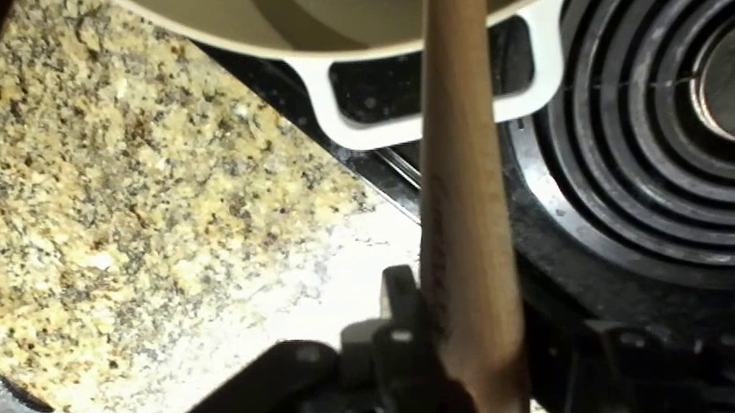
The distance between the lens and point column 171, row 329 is 19.7 in.
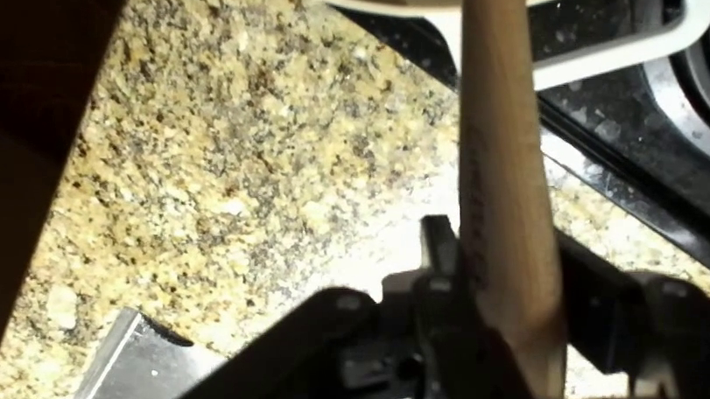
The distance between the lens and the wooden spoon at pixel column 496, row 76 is 5.8 in.
